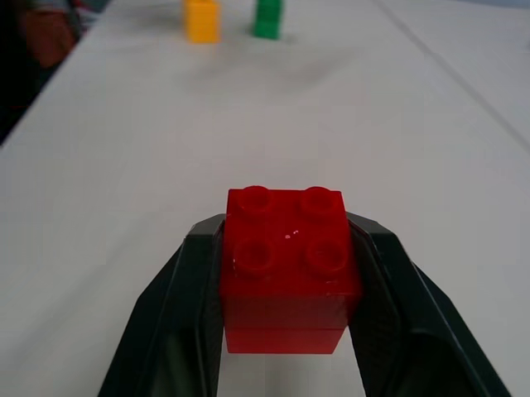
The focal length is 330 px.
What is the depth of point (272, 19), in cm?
34.1
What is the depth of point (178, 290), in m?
0.061
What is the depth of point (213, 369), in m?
0.066
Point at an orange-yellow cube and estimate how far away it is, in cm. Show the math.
Pixel: (203, 19)
Endpoints: (185, 21), (219, 21)
Size in pixels = 219 - 185 = 34 px
Real size ~ 3.3 cm
Distance = focal length * real size / size in pixels = 330 * 3.3 / 34 = 32.0 cm
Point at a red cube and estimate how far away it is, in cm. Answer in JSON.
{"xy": [285, 264], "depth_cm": 7.5}
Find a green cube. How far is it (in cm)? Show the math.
Pixel: (267, 17)
Endpoints: (254, 16), (280, 20)
Size in pixels = sqrt((280 - 254)**2 + (20 - 16)**2) = 26 px
Real size ~ 2.8 cm
Distance = focal length * real size / size in pixels = 330 * 2.8 / 26 = 35.5 cm
